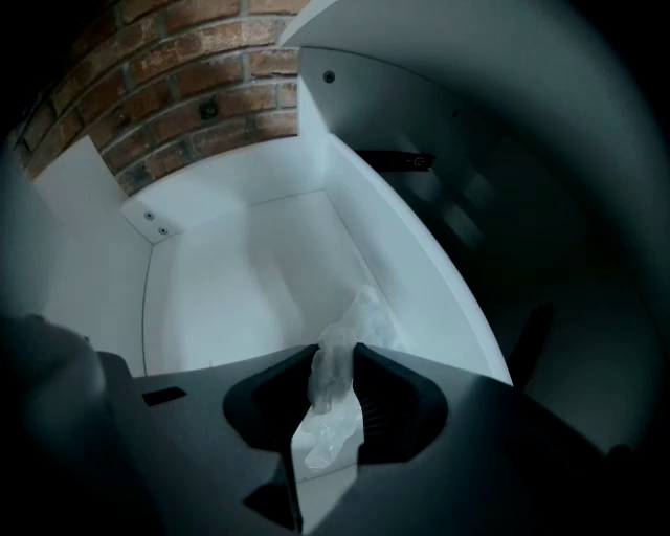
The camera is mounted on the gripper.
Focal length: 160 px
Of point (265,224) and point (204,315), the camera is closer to point (204,315).
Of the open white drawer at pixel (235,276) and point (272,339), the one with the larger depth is the open white drawer at pixel (235,276).
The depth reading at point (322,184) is 0.21 m.
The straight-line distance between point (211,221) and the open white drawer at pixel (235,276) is 0.10 m.
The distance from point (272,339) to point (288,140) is 0.22 m.
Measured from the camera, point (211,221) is 0.18 m away.
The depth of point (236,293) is 0.15 m.
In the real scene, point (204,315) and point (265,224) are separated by 0.13 m, point to point.
